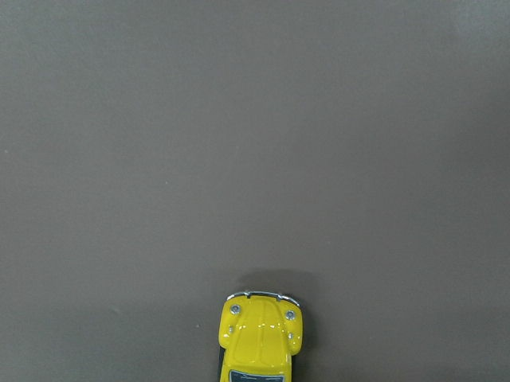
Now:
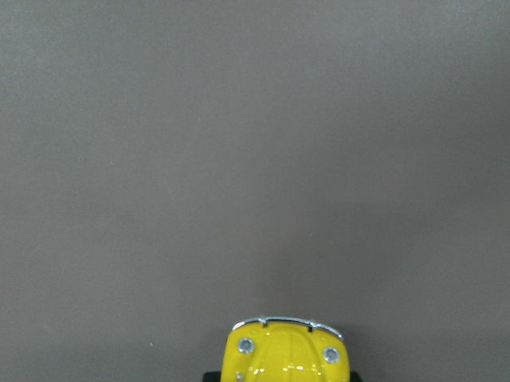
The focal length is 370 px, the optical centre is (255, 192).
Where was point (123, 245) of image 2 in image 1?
[176, 248]
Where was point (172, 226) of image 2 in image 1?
[215, 233]
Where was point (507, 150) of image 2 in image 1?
[502, 174]
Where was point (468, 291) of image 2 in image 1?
[461, 292]
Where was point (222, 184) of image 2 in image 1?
[255, 200]
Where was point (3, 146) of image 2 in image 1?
[82, 169]
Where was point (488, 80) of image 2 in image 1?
[488, 114]
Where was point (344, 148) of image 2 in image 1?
[358, 172]
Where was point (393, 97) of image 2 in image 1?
[402, 129]
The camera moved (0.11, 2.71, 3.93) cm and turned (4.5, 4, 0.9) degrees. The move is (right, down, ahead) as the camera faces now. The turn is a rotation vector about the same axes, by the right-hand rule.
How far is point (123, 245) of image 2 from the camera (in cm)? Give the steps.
In image 1: (176, 248)
Lens distortion: small
Corrected for the turn = (176, 248) rotated by (-4.5, -4, -0.9) degrees = (148, 281)
Disparity in y = 281 − 245 = 36 px
Pixels from centre = 281 − 192 = 89 px
Depth = (focal length × move down − pixels from centre × move ahead) / disparity = (370 × 2.71 − 89 × 3.93) / 36 = (1002.7 − 349.77) / 36 = 652.93 / 36 = 18.1 cm
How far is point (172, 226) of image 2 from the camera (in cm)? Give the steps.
In image 1: (215, 233)
Lens distortion: small
Corrected for the turn = (215, 233) rotated by (-4.5, -4, -0.9) degrees = (189, 264)
Disparity in y = 264 − 226 = 38 px
Pixels from centre = 264 − 192 = 72 px
Depth = (focal length × move down − pixels from centre × move ahead) / disparity = (370 × 2.71 − 72 × 3.93) / 38 = (1002.7 − 282.96) / 38 = 719.74 / 38 = 18.9 cm
